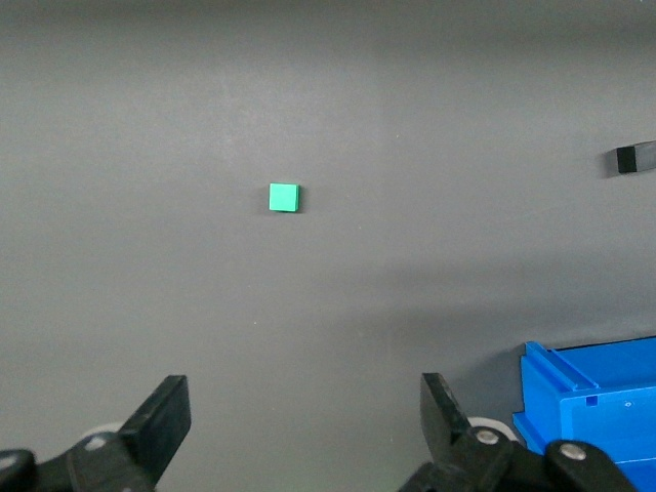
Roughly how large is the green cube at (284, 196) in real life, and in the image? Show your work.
True size ≈ 3.8 cm
Opposite edges: (284, 183), (284, 211)
Size in the image = 211 − 183 = 28 px
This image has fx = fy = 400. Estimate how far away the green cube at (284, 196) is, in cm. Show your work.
Distance from the camera = focal length × true size ÷ size in the image = 400 × 3.8 ÷ 28 = 54.3 cm
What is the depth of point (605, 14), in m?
0.515
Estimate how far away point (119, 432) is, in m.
0.114
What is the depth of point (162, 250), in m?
0.580
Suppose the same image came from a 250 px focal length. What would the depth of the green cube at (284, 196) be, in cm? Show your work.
Distance from the camera = focal length × true size ÷ size in the image = 250 × 3.8 ÷ 28 = 33.9 cm
